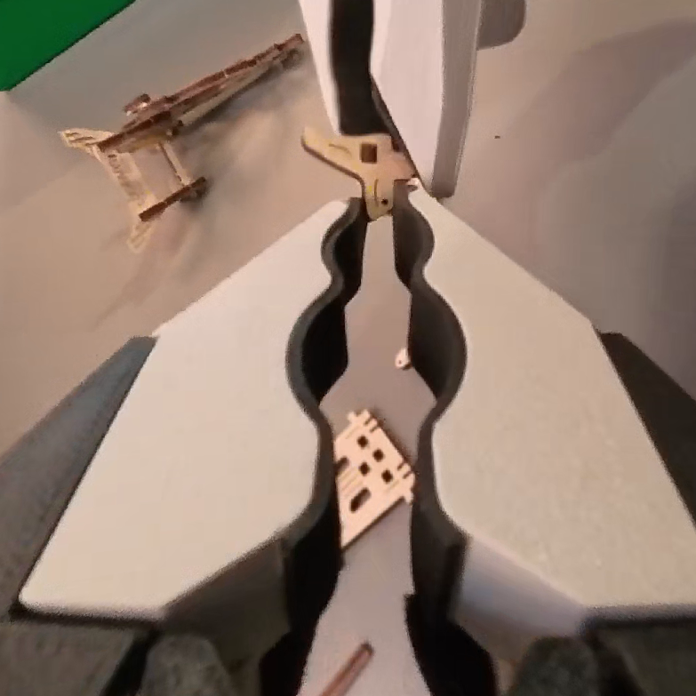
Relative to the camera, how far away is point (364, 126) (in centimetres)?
15.6

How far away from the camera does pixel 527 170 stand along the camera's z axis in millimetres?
240

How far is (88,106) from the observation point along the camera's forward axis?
1.303 feet

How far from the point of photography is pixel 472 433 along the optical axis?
0.081 meters

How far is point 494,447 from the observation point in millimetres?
80

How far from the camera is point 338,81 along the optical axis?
0.155 m

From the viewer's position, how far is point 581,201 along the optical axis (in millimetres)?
226
